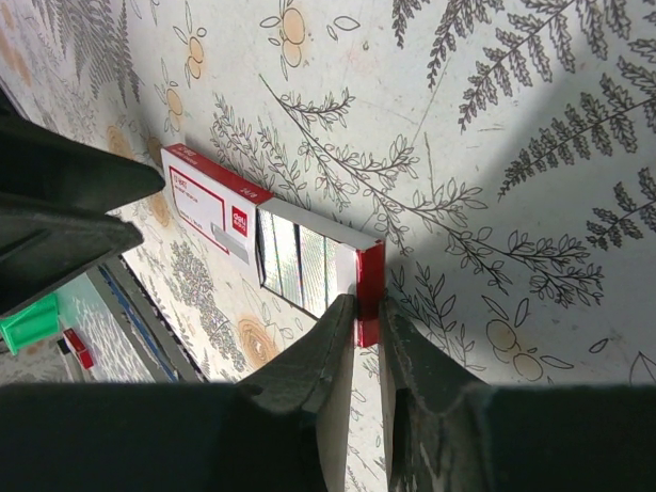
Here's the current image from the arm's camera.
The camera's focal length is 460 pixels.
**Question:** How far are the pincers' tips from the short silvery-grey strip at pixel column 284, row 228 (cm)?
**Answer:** 3.9 cm

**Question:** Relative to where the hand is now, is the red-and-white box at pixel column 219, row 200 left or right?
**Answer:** left

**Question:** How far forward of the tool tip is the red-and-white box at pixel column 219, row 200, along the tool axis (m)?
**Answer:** 0.049 m

